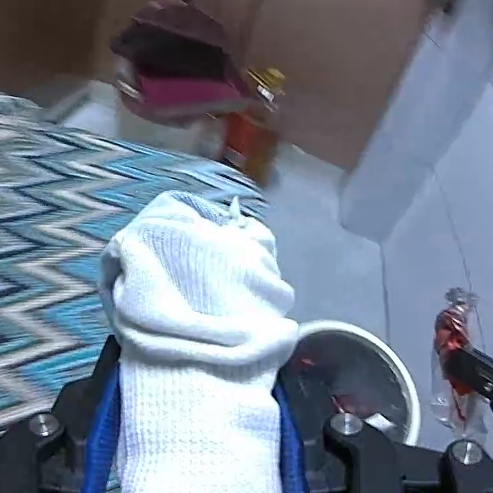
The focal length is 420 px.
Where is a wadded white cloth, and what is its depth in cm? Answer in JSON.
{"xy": [196, 323], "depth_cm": 9.3}
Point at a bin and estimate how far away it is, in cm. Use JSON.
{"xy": [365, 357], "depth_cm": 59.1}
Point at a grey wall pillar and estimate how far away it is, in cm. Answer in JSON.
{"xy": [426, 120], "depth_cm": 90.2}
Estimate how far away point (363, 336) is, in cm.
58.1
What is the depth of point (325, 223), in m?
1.184
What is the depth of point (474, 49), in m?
0.743
